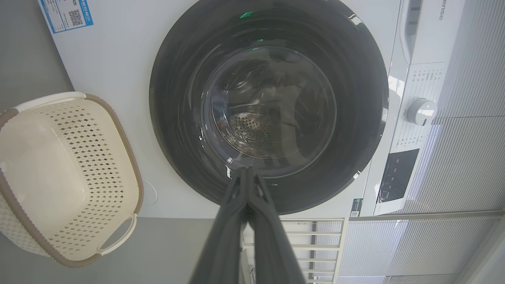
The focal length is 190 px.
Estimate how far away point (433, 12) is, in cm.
30.4
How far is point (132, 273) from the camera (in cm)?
57.5
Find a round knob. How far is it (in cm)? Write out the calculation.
Pixel: (421, 111)
Opposite edges: (417, 124), (426, 98)
Apparent size = √((426 − 417)² + (124 − 98)²) = 28 px
True size ≈ 5.3 cm
Distance from the camera = focal length × true size / apparent size = 190 × 5.3 / 28 = 36.0 cm
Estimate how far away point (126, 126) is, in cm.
44.6
